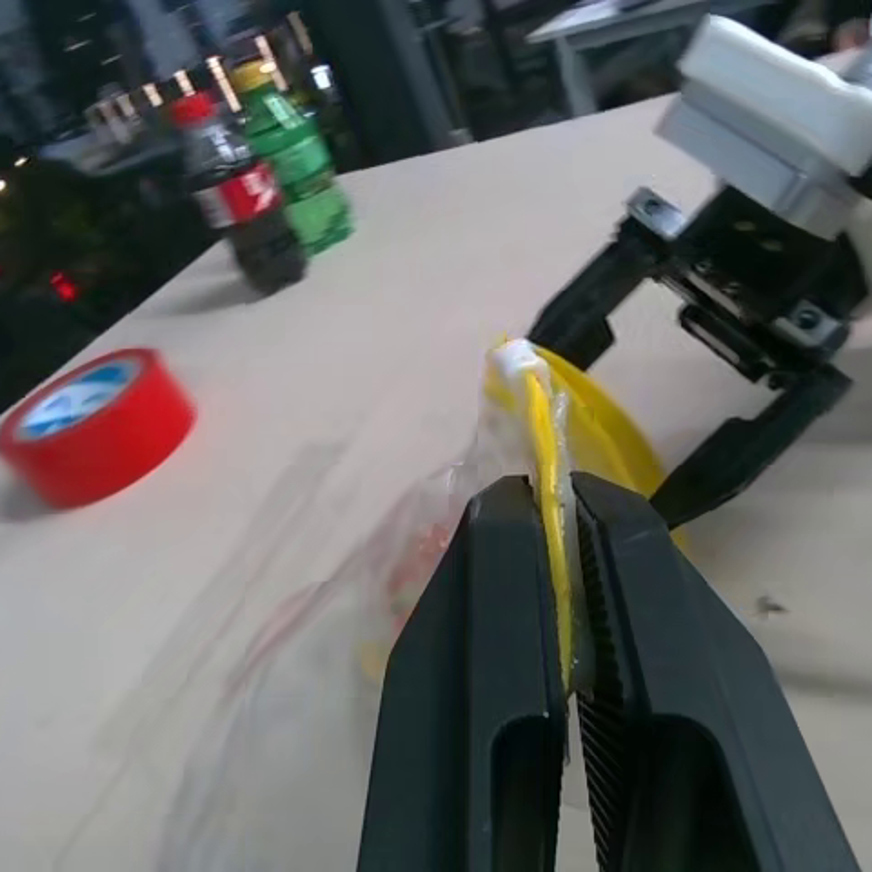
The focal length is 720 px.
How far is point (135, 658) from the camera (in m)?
0.288
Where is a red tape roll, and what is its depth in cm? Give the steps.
Position in the image: (97, 427)
Edge pixels: (23, 477), (172, 378)
Size in pixels = √((172 - 23)² + (477 - 378)²) = 179 px
Real size ≈ 9.6 cm
Distance from the camera = focal length · real size / size in pixels = 720 · 9.6 / 179 = 38.6 cm
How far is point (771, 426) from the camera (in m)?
0.186
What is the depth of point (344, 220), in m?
0.625
